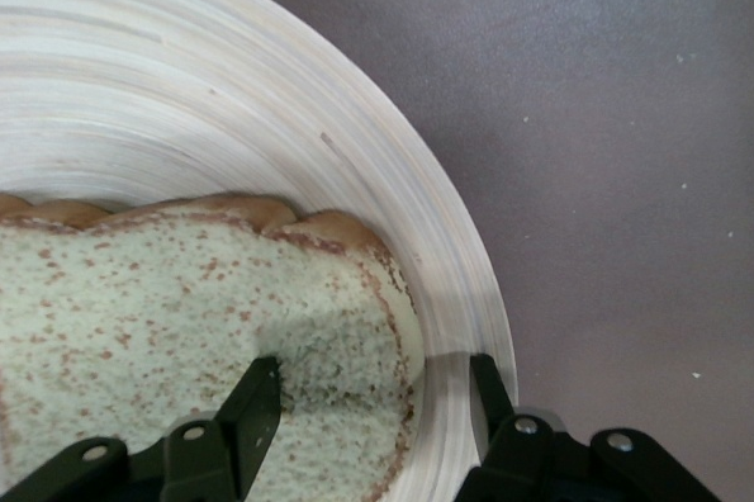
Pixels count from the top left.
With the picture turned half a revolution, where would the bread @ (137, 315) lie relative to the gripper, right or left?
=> Right
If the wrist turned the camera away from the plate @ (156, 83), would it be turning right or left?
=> Right
